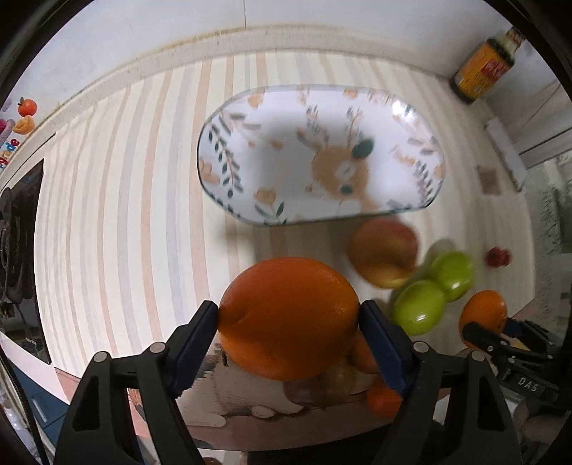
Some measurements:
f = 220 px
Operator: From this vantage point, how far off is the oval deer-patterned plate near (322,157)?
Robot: Somewhere near 216 millimetres.
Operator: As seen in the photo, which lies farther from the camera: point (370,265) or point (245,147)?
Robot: Point (245,147), by depth.
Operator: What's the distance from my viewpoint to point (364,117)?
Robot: 223 millimetres.
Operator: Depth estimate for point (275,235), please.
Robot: It's roughly 212 millimetres from the lens.
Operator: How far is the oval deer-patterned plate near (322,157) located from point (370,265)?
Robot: About 121 millimetres, straight-line.
